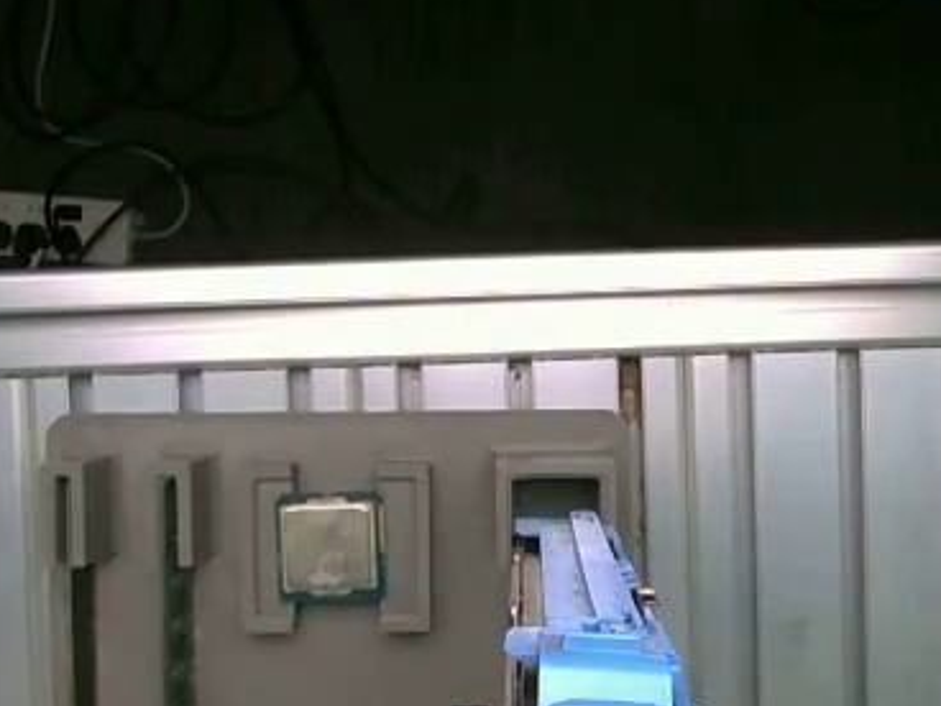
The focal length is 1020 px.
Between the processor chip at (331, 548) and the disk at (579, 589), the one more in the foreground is the disk.
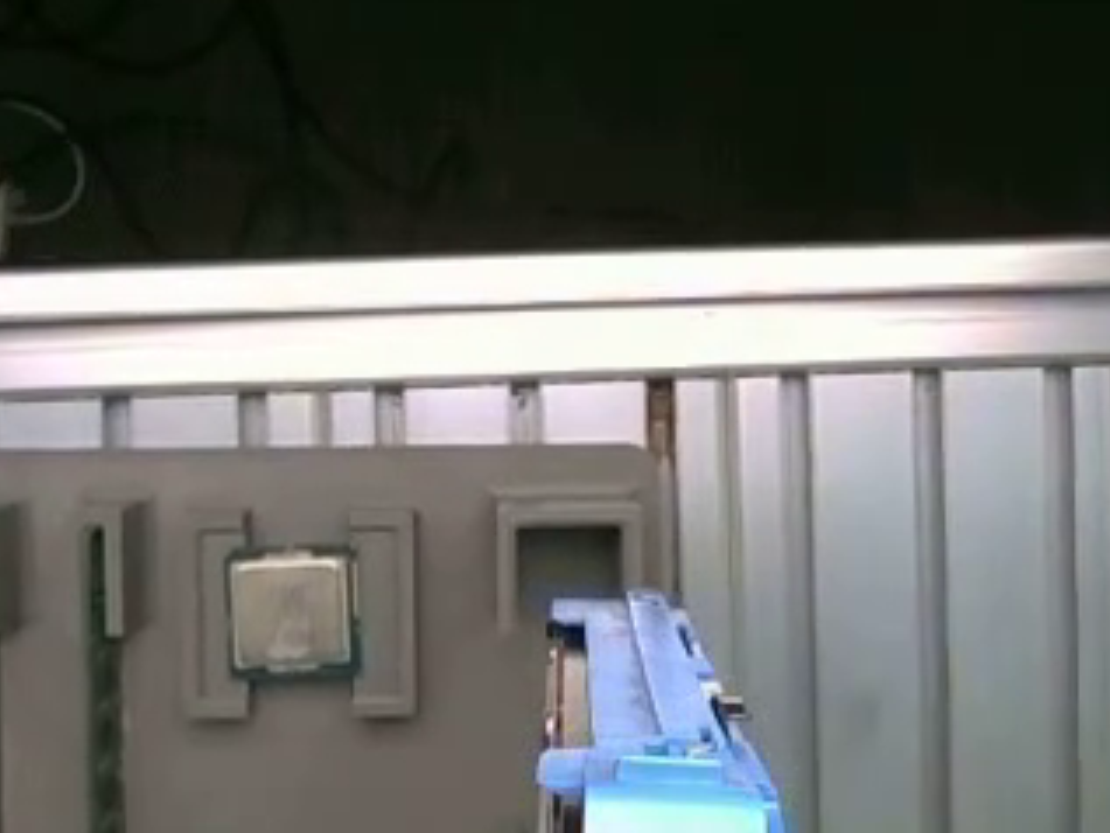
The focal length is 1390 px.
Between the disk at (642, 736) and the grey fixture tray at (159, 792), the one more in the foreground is the disk.
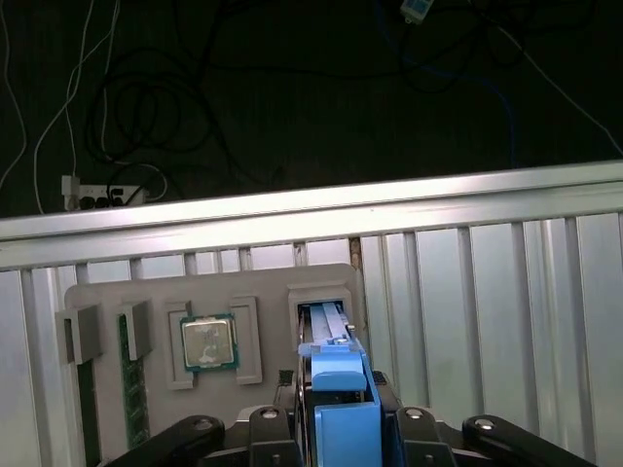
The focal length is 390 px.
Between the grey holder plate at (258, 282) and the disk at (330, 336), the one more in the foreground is the disk.
